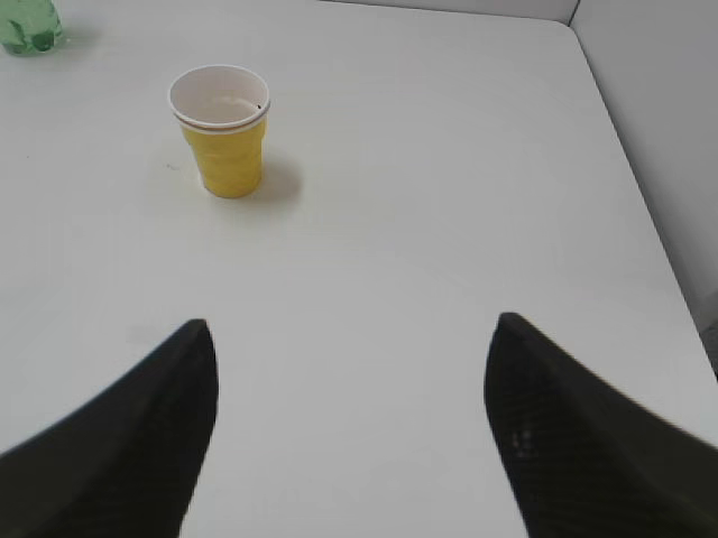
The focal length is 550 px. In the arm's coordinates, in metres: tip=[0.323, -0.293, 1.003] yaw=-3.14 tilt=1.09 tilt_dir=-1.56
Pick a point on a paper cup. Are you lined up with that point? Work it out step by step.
Paper cup: pixel (221, 129)
Spot straight below the gripper: below the picture
Error right in the picture ≈ -0.089 m
Error up in the picture ≈ 0.240 m
Picture right, in the arm's axes = (cos(yaw), sin(yaw)) = (cos(-3.14), sin(-3.14)) = (-1.000, -0.002)
Picture up, in the arm's axes = (-sin(yaw), cos(yaw)) = (0.002, -1.000)
Move = error right · picture right + error up · picture up = -0.089 · (-1.000, -0.002) + 0.240 · (0.002, -1.000) = (0.089, -0.240) m
Target = tip + move = (0.323, -0.293) + (0.089, -0.240) = (0.412, -0.533) m
Distance to move = √(0.089² + (-0.240)²) = 0.256 m
Lined up (within 0.02 m)? 0.256 ≥ 0.02, so no
